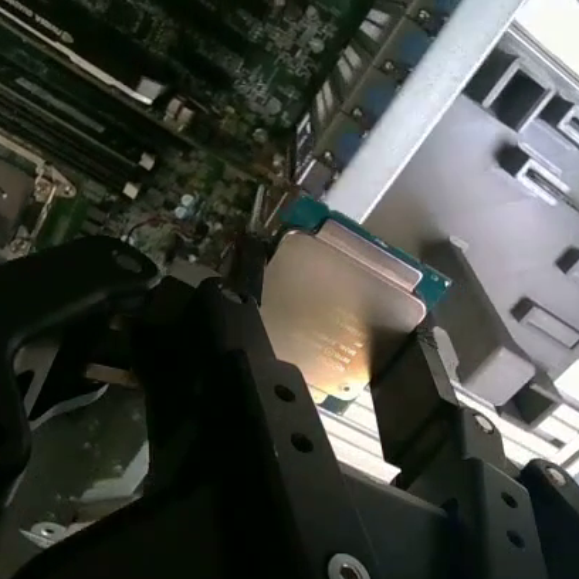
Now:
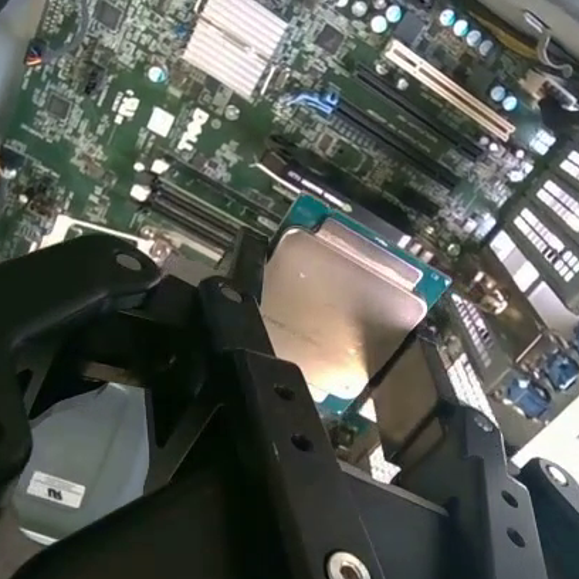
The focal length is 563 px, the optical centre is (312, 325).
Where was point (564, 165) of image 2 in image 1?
[361, 24]
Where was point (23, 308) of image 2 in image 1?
on the gripper
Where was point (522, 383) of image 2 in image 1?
hidden
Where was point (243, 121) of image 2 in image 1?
out of view
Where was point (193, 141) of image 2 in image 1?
out of view
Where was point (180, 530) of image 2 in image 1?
on the gripper
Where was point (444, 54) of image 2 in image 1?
out of view
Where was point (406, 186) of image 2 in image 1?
[194, 53]
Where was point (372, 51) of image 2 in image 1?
out of view
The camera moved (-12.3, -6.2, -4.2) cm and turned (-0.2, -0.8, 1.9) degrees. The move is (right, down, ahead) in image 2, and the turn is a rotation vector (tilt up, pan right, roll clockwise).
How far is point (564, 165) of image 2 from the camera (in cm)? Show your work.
Match in image 1: (361, 24)
Lens distortion: small
With the camera's turn undone = (361, 24) rotated by (0.2, 0.8, -1.9) degrees = (359, 20)
Disparity in x = 359 - 564 = -205 px
Pixels from centre = 359 - 312 = 47 px
Depth = (focal length * move right - pixels from centre * move ahead) / disparity = (563 * (-12.3) - 47 * (-4.2)) / (-205) = (-6924.9 - (-197.4)) / (-205) = -6727.5 / (-205) = 32.8 cm
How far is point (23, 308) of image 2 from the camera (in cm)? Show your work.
Match in image 1: it moves with the camera, so can't triangulate
Estimated depth: about 8.1 cm
